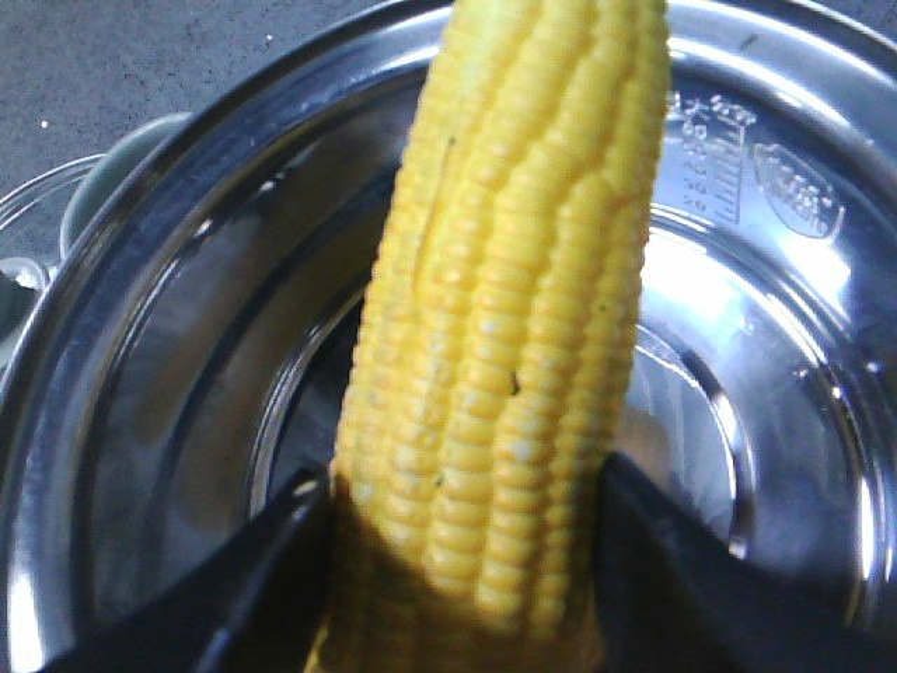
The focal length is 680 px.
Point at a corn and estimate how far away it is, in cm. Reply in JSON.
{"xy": [484, 400], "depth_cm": 10.2}
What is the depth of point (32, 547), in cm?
16.1
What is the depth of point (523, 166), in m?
0.103
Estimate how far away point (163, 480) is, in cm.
19.0
